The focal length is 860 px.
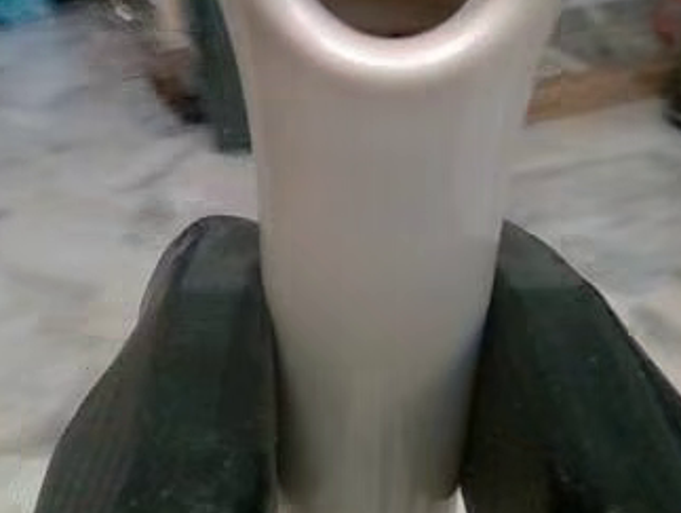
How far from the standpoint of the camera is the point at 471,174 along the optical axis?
6.5cm

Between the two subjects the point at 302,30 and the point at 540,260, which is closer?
the point at 302,30

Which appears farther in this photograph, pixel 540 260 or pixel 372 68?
pixel 540 260

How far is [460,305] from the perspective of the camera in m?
0.072

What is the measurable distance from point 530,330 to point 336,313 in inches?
0.65

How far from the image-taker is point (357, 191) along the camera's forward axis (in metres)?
0.064

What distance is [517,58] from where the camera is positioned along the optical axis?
0.201ft

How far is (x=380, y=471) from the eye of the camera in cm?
8.3

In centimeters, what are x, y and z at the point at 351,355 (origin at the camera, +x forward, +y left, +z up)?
(7.4, -0.1, -0.8)

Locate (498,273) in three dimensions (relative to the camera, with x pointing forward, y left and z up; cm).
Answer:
(8.1, -1.5, -0.1)

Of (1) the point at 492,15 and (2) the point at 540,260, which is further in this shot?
(2) the point at 540,260

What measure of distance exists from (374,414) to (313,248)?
0.018 m

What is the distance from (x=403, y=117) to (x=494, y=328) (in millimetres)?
25

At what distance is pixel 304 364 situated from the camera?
0.077 meters

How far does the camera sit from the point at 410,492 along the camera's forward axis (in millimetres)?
86

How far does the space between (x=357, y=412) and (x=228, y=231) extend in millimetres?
21

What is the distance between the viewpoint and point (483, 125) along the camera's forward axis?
0.063 meters

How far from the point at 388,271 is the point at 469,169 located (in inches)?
0.40

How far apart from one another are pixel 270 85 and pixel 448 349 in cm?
2.8

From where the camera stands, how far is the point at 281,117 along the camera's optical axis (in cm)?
6.3

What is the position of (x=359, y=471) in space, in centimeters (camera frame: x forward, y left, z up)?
(8.3, -0.2, -2.0)
